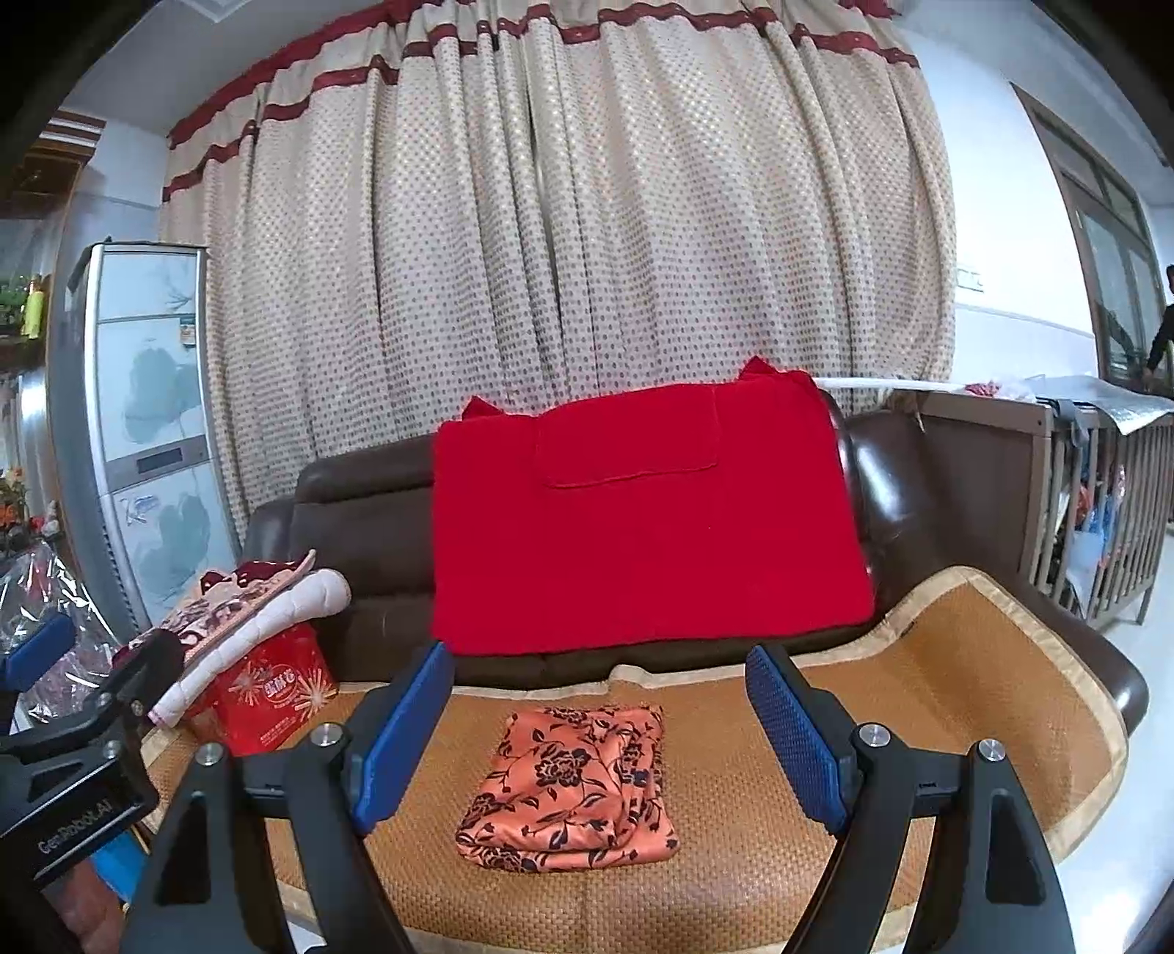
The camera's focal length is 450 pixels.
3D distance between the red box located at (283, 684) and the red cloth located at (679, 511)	88 cm
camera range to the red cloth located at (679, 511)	89 cm
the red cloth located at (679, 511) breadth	52 cm
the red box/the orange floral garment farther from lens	The red box
